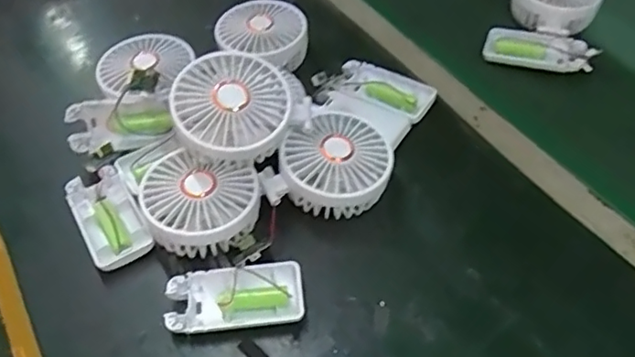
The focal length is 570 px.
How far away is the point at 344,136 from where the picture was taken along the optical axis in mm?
450

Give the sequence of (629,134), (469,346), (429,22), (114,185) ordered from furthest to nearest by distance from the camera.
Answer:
(429,22)
(629,134)
(114,185)
(469,346)

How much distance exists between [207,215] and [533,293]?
0.799 ft

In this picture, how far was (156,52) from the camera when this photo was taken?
1.727ft

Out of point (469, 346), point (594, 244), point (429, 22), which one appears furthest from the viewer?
point (429, 22)

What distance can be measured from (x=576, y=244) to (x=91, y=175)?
0.39 meters

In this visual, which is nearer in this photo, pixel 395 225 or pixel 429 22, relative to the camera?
pixel 395 225

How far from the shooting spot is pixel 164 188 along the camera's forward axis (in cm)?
43.2

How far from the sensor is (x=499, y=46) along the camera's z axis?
0.58m

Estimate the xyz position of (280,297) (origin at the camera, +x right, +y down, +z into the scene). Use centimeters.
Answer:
(-2.6, 8.4, 40.2)

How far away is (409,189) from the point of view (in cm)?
46.8

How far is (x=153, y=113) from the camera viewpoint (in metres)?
0.49

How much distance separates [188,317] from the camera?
0.40 meters

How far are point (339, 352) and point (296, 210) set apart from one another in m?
0.12

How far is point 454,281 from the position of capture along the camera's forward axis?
420 mm

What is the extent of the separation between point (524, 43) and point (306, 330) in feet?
1.23

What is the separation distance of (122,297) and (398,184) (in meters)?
0.23

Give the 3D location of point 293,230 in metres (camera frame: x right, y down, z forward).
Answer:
(-0.019, 0.040, 0.441)

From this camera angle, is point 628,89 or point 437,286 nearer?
point 437,286

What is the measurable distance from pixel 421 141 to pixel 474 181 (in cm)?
5.8

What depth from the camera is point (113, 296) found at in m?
0.42

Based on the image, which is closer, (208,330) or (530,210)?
(208,330)

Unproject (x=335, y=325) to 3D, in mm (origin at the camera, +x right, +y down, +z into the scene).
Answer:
(13, 103, 399)
